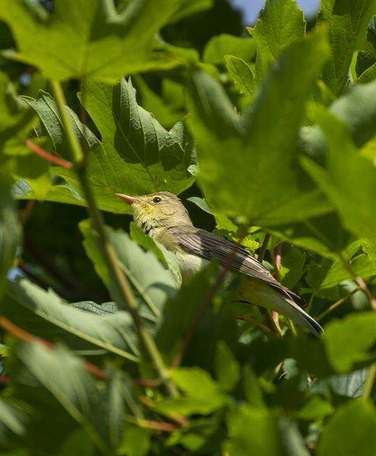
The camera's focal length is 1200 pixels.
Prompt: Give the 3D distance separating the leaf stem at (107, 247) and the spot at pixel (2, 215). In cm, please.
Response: 5.1 centimeters.

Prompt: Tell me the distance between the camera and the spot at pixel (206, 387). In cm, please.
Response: 52.9 centimeters.

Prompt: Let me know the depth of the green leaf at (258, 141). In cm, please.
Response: 54.6 centimeters.

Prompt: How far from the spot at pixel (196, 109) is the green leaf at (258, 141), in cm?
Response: 3.2 centimeters.

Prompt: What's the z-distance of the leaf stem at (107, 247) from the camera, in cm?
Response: 55.6 centimeters.

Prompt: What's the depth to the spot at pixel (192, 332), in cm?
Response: 56.8 centimeters.

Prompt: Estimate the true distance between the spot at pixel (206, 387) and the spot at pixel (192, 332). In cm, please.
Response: 4.5 centimeters.

